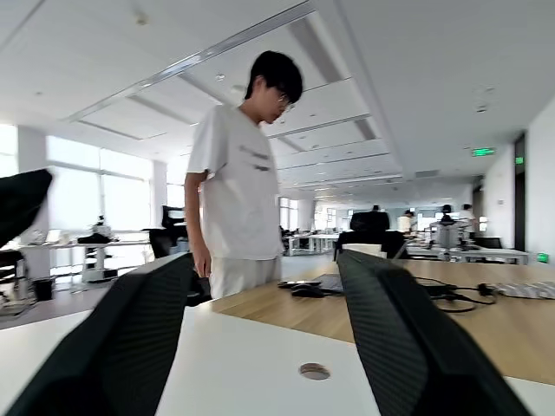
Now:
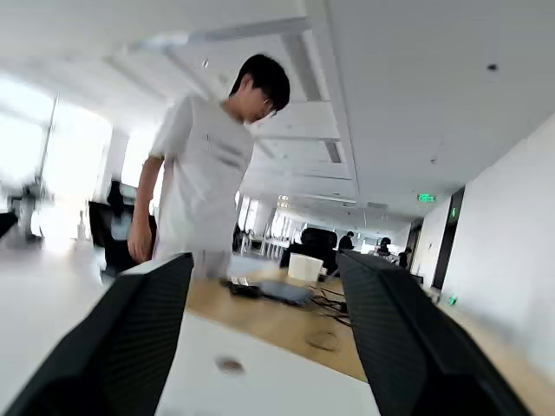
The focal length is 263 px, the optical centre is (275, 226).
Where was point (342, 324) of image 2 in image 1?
hidden
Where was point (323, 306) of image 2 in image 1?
hidden
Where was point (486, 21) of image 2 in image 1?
out of view
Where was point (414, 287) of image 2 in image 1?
on the gripper
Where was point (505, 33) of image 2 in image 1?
out of view
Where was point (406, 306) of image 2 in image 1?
on the gripper
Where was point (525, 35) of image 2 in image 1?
out of view
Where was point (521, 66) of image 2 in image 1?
out of view
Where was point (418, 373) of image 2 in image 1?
on the gripper
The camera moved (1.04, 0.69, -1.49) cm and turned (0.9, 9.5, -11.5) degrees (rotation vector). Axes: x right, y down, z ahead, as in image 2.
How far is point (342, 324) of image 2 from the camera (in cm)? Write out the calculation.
In image 1: hidden, so can't triangulate
Depth ~ 72.8 cm
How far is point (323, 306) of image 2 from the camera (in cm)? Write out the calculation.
In image 1: hidden, so can't triangulate
Depth ~ 85.8 cm
